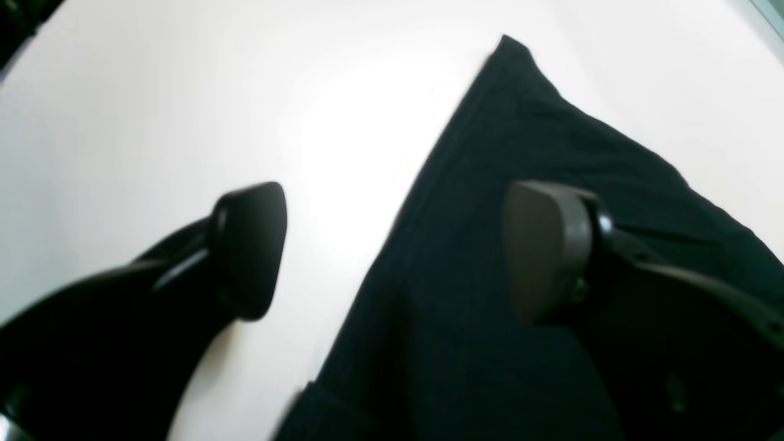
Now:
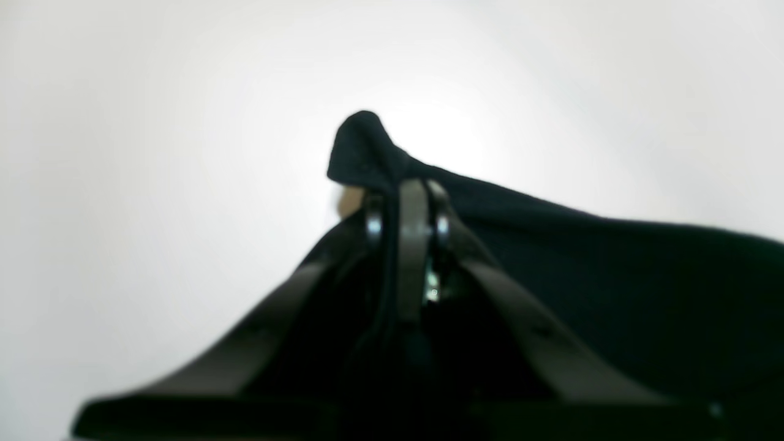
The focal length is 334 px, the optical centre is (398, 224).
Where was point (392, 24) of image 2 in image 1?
[521, 17]
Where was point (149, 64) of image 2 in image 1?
out of view
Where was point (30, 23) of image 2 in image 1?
out of view
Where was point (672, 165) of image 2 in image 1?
[629, 123]
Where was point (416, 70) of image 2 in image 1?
[529, 42]
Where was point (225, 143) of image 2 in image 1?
[437, 43]
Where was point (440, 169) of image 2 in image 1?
[532, 91]
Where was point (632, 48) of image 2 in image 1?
[624, 68]
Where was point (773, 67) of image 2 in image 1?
[681, 98]
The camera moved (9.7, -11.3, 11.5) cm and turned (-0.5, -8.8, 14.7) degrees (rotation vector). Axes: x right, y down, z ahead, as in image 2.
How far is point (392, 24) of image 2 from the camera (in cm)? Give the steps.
Same point in image 1: (521, 17)
Lens distortion: small
Corrected for the turn = (521, 17) rotated by (0.5, 8.8, -14.7) degrees = (521, -32)
Disparity in x = 521 - 392 = 129 px
Pixels from centre = 521 - 398 = 123 px
Depth = (focal length * move right - pixels from centre * move ahead) / disparity = (334 * 9.7 - 123 * 11.5) / 129 = (3239.8 - 1414.5) / 129 = 1825.3 / 129 = 14.1 cm
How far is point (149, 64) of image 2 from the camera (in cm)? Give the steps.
Same point in image 1: out of view, so can't triangulate
Depth: about 13.5 cm
